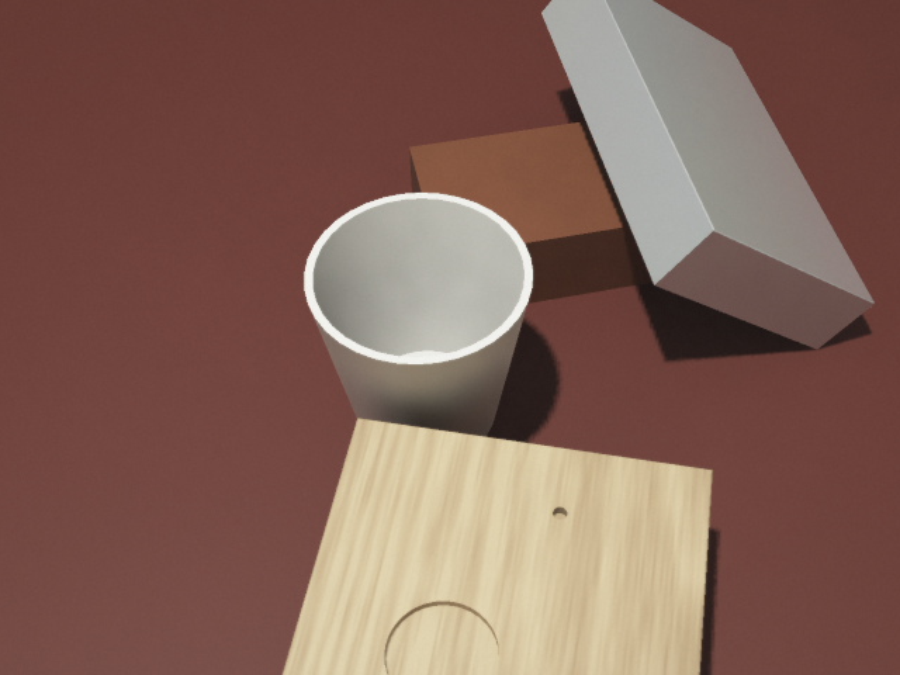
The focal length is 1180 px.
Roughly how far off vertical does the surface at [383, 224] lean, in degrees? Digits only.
9
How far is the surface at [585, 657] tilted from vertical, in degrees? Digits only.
90
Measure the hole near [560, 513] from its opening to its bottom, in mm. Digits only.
4
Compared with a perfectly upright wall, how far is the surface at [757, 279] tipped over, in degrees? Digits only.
0
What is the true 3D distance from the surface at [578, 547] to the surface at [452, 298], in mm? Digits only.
131
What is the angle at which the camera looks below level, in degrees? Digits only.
51
